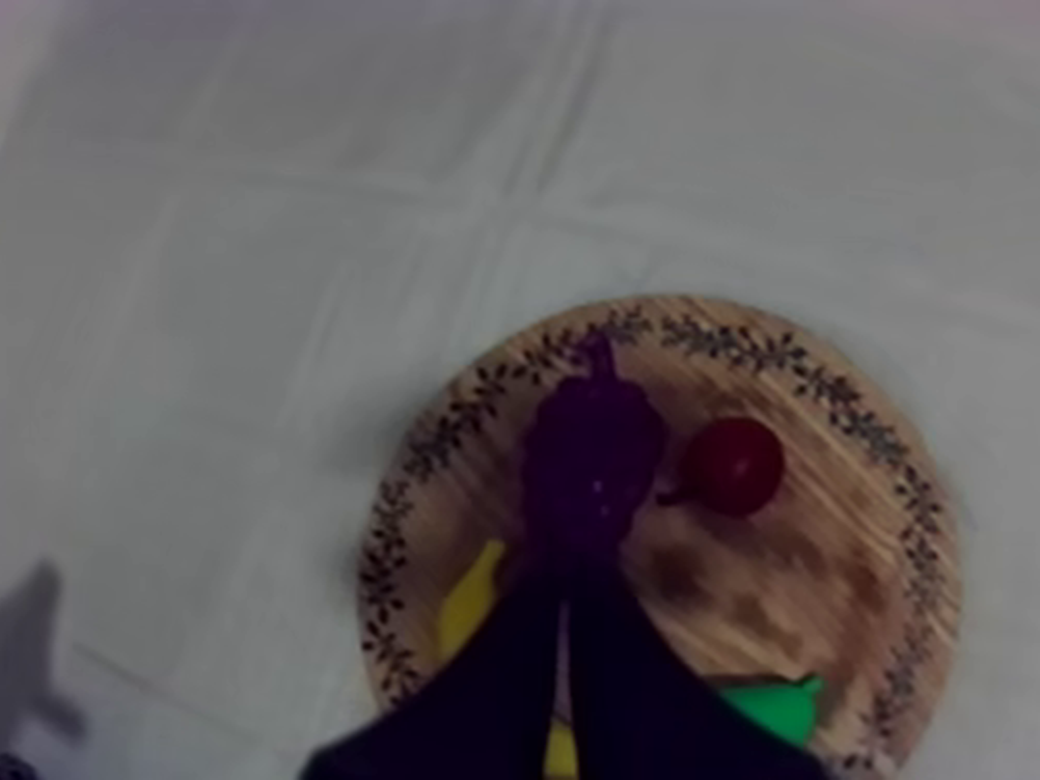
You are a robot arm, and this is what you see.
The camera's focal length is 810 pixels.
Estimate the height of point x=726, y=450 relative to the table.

0.041m

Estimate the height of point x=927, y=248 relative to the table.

0.000m

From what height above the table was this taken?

0.409m

